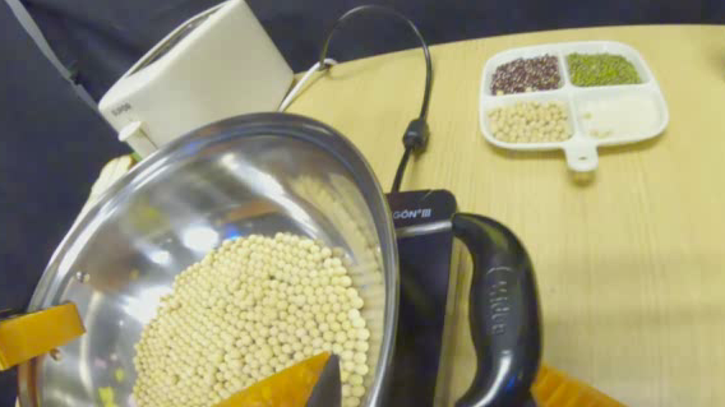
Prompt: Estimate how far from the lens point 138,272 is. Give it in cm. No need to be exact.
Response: Roughly 27 centimeters.

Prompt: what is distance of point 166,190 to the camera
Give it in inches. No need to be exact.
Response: 11 inches or so.

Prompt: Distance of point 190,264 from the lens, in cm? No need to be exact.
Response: Estimated at 27 centimeters.

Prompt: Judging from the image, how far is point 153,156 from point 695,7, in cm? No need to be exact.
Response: Straight line: 70 centimeters.

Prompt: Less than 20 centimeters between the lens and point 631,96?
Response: no

